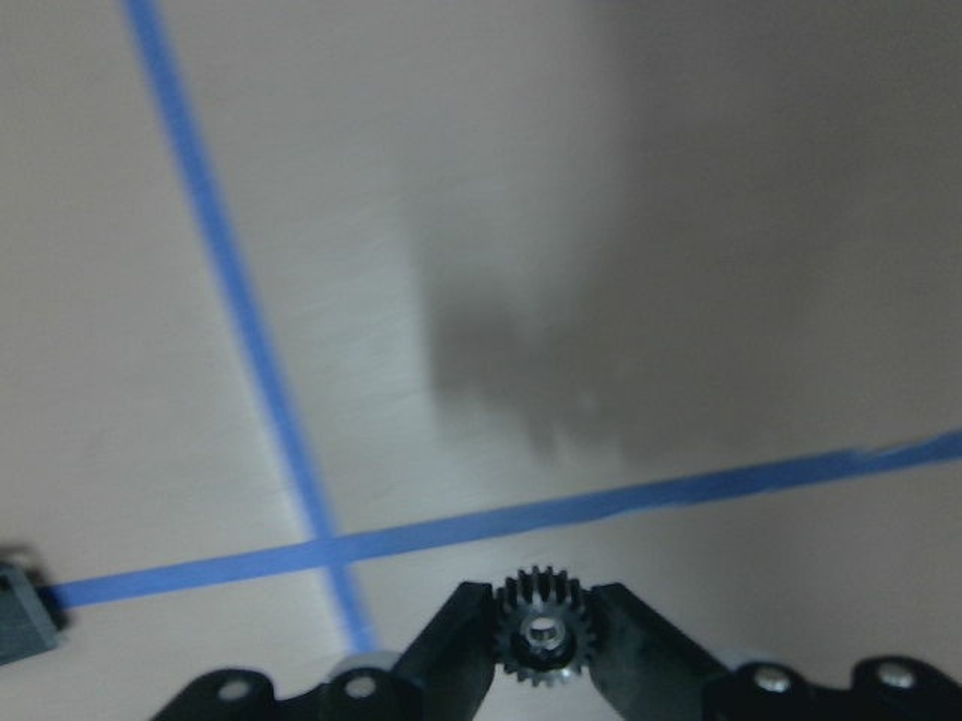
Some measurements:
The true width of the small black bearing gear is 1.8 cm.
The range from the camera to the small black bearing gear is 14.0 cm.
